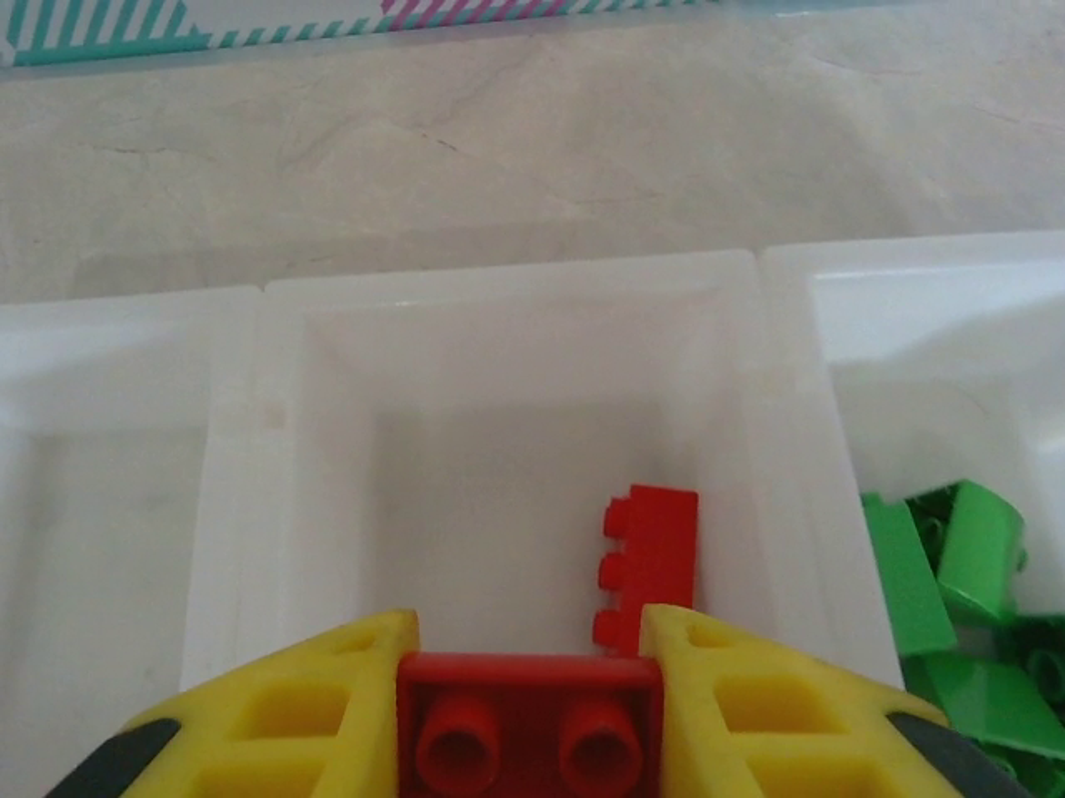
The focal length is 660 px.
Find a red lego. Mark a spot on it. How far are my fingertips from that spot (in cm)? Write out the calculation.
Where the fingertips would meet: pixel (528, 648), depth ≈ 9.3 cm
Red lego: pixel (653, 522), depth ≈ 18.4 cm
Ahead = object depth − fingertip depth = 18.4 − 9.3 = 9.1 cm
Right of the fingertips ≈ 3.6 cm
Down from the fingertips ≈ -0.1 cm
Total distance = √(ahead² + right² + down²) = √(9.1² + 3.6² + (-0.1)²) = 9.8 cm
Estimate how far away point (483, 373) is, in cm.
20.0
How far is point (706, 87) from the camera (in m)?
0.28
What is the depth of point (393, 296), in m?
0.16
